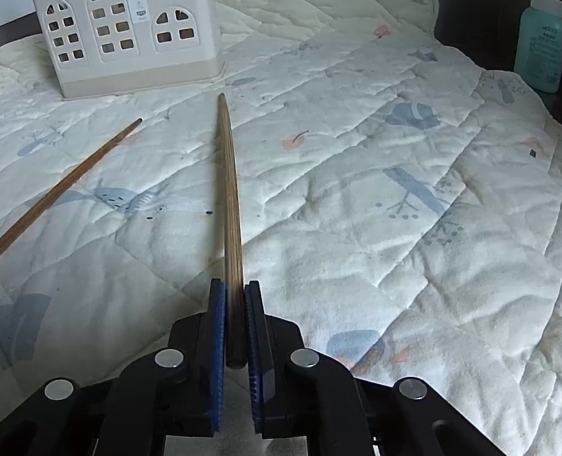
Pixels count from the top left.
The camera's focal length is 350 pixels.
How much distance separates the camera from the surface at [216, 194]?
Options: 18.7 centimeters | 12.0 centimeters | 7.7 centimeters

18.7 centimeters

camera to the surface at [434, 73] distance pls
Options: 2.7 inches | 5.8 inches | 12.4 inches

12.4 inches

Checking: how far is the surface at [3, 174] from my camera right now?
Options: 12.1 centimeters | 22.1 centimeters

22.1 centimeters

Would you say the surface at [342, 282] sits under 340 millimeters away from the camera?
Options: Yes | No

Yes

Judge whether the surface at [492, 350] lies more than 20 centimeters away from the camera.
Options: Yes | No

No

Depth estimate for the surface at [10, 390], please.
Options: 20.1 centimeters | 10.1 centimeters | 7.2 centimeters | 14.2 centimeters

10.1 centimeters

